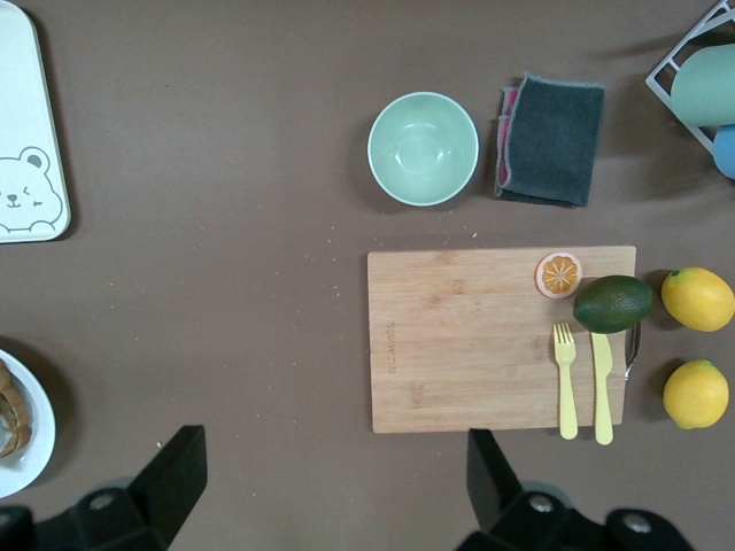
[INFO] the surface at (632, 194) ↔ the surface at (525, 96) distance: 7.2 inches
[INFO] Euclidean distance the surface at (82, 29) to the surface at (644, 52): 25.7 inches
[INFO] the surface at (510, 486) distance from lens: 4.5 inches
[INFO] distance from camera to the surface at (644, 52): 20.2 inches
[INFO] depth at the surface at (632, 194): 21.3 inches
